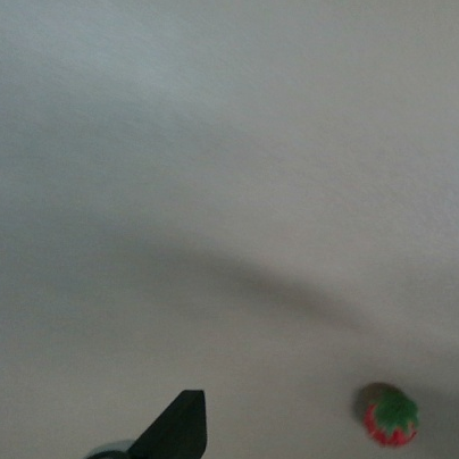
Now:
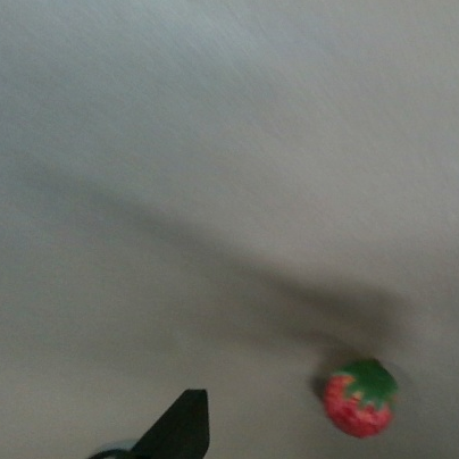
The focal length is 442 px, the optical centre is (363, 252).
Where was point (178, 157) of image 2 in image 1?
[197, 254]
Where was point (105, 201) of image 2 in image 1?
[146, 291]
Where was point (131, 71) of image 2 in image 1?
[160, 198]
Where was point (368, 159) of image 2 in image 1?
[334, 242]
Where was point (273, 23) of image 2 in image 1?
[256, 156]
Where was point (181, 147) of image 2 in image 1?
[198, 247]
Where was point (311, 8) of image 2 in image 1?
[282, 143]
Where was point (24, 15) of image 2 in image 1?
[86, 170]
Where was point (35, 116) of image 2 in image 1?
[95, 236]
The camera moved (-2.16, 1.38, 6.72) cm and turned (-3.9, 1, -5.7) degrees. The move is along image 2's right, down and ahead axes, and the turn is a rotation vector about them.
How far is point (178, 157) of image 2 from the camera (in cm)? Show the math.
Same point in image 1: (197, 254)
Lens distortion: small
With the camera's turn undone = (197, 254) rotated by (3.9, -1, 5.7) degrees = (190, 207)
Disparity in y = 207 - 157 = 50 px
Pixels from centre = 207 - 252 = -45 px
Depth = (focal length × move down - pixels from centre × move ahead) / disparity = (442 × 1.38 - (-45) × 6.72) / 50 = (609.96 - (-302.4)) / 50 = 912.36 / 50 = 18.2 cm
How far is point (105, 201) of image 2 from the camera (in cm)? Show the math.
Same point in image 1: (146, 291)
Lens distortion: small
With the camera's turn undone = (146, 291) rotated by (3.9, -1, 5.7) degrees = (135, 239)
Disparity in y = 239 - 201 = 38 px
Pixels from centre = 239 - 252 = -13 px
Depth = (focal length × move down - pixels from centre × move ahead) / disparity = (442 × 1.38 - (-13) × 6.72) / 38 = (609.96 - (-87.36)) / 38 = 697.32 / 38 = 18.4 cm
